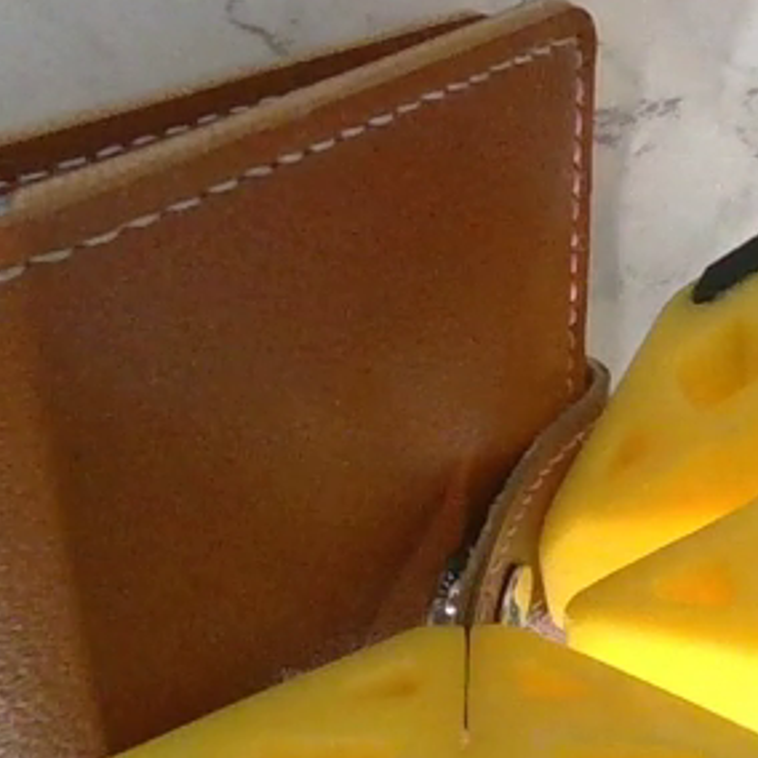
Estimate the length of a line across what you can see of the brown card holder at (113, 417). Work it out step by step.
Real size ≈ 4.6 cm
Opposite edges: (96, 116), (354, 647)
Size in the image = sqrt((354 - 96)^2 + (647 - 116)^2) = 590 px
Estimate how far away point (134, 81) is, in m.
0.081
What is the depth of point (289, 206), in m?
0.071
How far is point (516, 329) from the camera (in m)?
0.098
